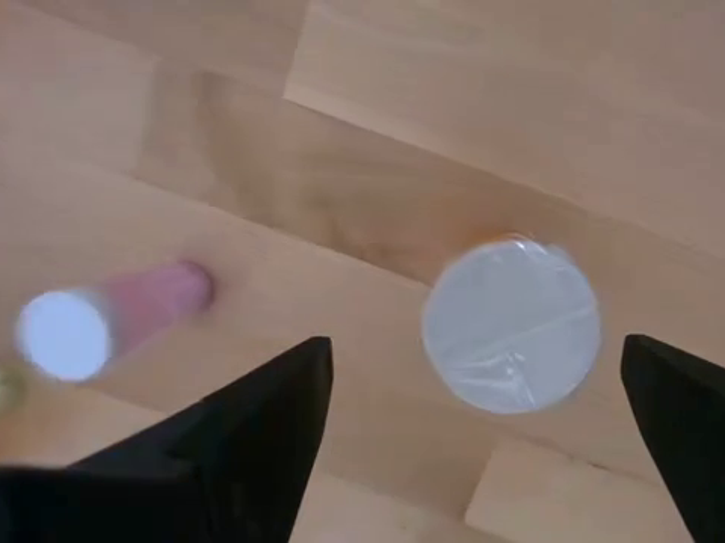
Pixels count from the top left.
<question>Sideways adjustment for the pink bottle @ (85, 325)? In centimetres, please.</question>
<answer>10.8 centimetres to the left to line up with the pink bottle @ (85, 325).</answer>
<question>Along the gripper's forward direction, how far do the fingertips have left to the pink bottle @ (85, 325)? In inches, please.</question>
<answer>1.0 inches ahead.</answer>
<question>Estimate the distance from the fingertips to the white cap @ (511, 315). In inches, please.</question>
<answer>0.7 inches from the fingertips.</answer>
